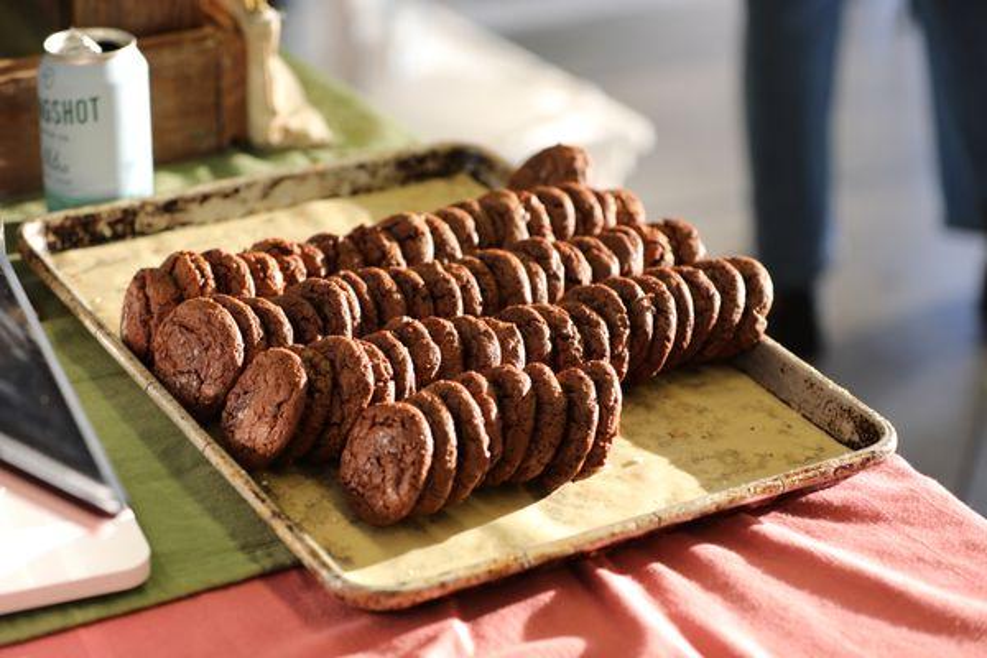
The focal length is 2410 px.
The photo places the chocolate cookie at pixel <265, 408> at a depth of 1.27 meters.
The metal baking tray appears at a camera distance of 1.26 meters.
Between point <28, 518> and the teal and white can at pixel <94, 117>, the one closer to the camera is point <28, 518>.
The range from the camera to point <920, 528> is 1.28 meters.
In camera coordinates, point <642, 405> has a depth of 1.39 meters.
From the lens, point <691, 390> is about 1.41 meters away.
